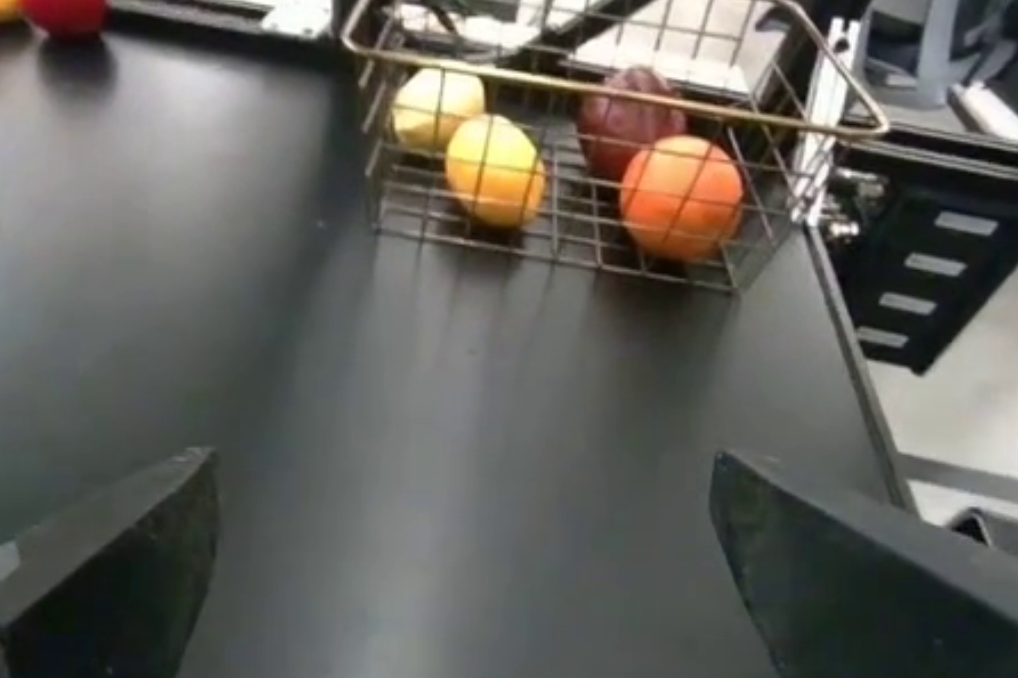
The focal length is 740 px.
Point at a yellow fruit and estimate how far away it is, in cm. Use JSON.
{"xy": [491, 165], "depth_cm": 44.2}
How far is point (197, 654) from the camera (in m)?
0.268
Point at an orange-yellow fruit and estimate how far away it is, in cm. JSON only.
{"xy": [681, 181], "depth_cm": 43.2}
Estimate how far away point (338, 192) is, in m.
0.499
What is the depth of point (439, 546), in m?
0.313
